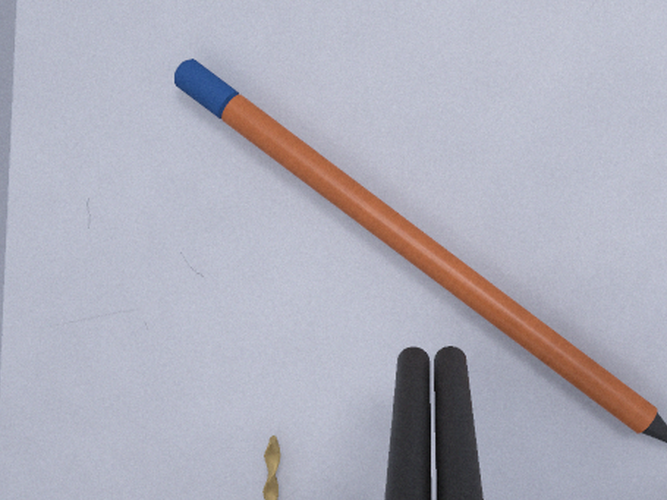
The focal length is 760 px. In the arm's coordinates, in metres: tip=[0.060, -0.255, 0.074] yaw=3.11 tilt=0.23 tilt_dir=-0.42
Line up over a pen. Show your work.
Pen: pixel (421, 251)
Where the gripper would land: (463, 328)
Offset right in the picture: about -0.008 m
Offset up in the picture: about 0.020 m
Picture right, in the arm's axes = (cos(yaw), sin(yaw)) = (cos(3.11), sin(3.11)) = (-1.000, 0.032)
Picture up, in the arm's axes = (-sin(yaw), cos(yaw)) = (-0.032, -1.000)
Move = offset right * picture right + offset up * picture up = -0.008 * (-1.000, 0.032) + 0.020 * (-0.032, -1.000) = (0.007, -0.020) m
Target = tip + move = (0.060, -0.255) + (0.007, -0.020) = (0.067, -0.275) m
Distance to move = sqrt(0.007^2 + (-0.020)^2) = 0.021 m
Lined up to begin with (within 0.02 m)? 0.021 >= 0.02, so no
